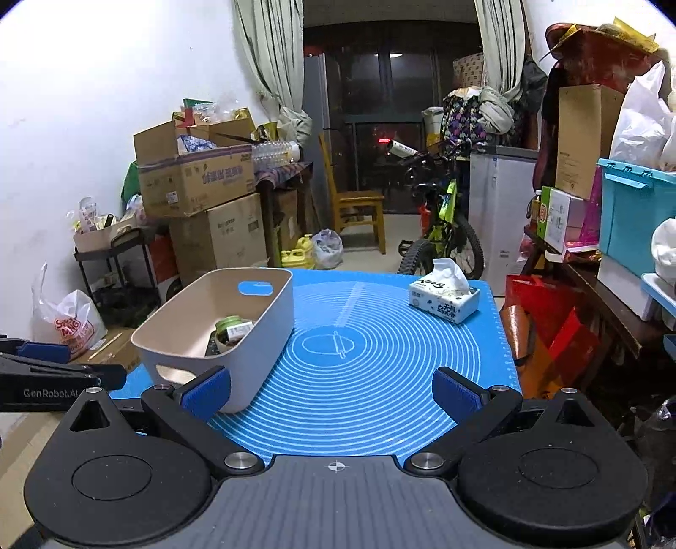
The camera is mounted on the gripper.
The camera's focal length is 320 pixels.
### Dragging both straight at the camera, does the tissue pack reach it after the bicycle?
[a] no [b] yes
[a] no

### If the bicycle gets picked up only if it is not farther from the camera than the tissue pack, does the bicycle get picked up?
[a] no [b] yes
[a] no

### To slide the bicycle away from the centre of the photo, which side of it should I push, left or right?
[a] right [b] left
[b] left

